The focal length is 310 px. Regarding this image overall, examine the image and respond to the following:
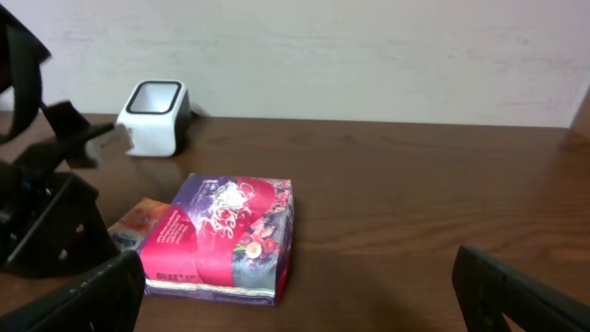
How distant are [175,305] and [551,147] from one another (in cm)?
60.9

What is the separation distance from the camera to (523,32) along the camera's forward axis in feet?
1.669

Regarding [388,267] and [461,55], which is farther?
[461,55]

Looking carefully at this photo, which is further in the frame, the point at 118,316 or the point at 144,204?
the point at 144,204

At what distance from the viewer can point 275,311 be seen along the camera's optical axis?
0.838 ft

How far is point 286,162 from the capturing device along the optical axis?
45.7cm

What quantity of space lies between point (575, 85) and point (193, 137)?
2.248ft

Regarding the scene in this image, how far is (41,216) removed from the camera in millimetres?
186

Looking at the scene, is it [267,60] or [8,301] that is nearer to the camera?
[8,301]

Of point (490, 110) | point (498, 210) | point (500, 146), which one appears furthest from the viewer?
point (490, 110)

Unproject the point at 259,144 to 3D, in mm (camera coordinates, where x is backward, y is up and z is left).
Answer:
(-506, 35, 59)

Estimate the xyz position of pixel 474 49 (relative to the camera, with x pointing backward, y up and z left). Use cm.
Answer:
(-52.4, 19.9, -30.8)

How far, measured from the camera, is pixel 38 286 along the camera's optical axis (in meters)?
0.270

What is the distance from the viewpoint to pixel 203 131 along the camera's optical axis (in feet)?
1.787

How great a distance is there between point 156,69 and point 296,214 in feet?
1.287

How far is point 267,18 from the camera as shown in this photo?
0.505 meters

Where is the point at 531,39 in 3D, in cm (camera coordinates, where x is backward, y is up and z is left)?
(-51.4, 21.3, -39.7)

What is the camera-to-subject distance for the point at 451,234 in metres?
0.335

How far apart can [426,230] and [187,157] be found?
1.128ft

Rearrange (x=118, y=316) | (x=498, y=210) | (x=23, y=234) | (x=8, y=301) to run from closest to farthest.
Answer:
(x=118, y=316), (x=23, y=234), (x=8, y=301), (x=498, y=210)

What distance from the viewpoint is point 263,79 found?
1.830ft

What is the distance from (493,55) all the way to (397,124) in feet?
0.637

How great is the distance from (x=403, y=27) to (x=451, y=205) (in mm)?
308
